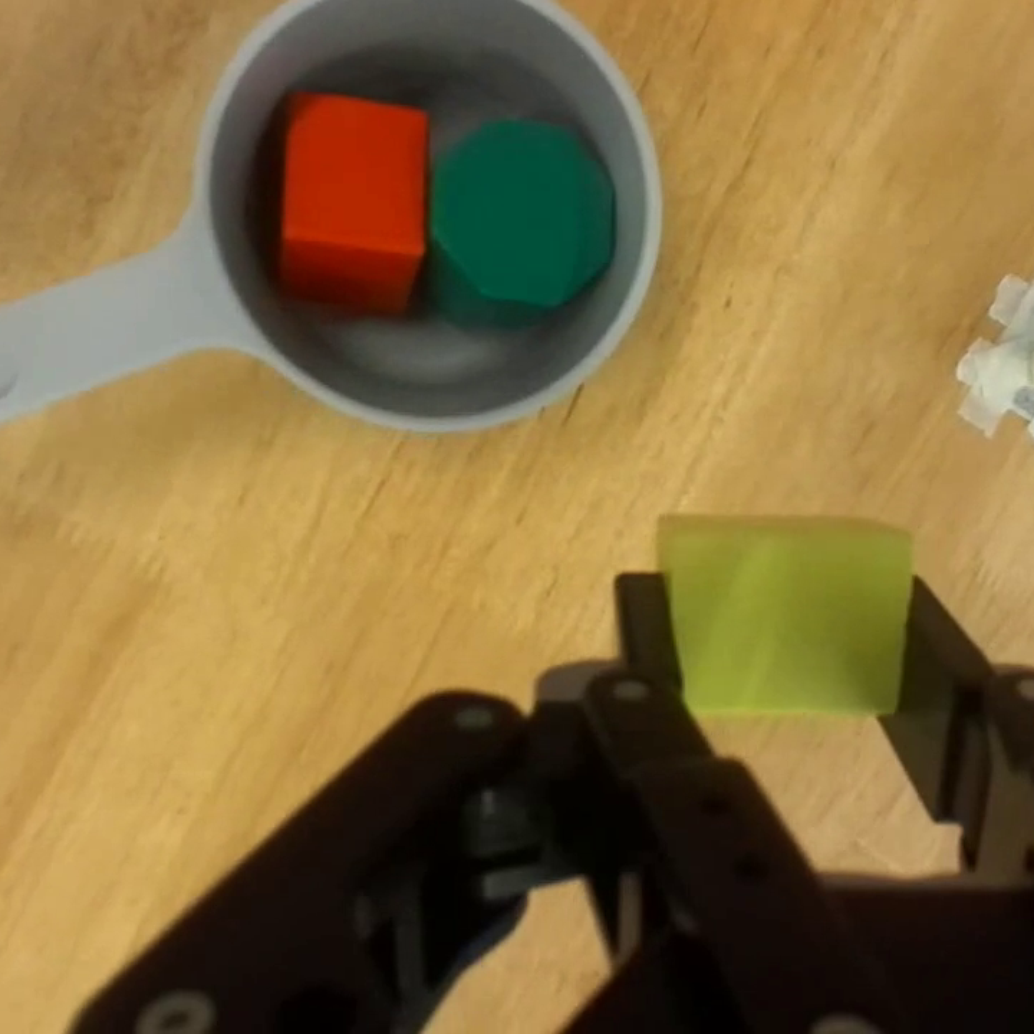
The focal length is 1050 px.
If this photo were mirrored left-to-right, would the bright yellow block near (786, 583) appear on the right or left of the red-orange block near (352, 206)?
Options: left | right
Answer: left
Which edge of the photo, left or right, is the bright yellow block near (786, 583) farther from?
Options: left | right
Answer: left
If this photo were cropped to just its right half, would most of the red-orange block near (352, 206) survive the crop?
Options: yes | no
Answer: no
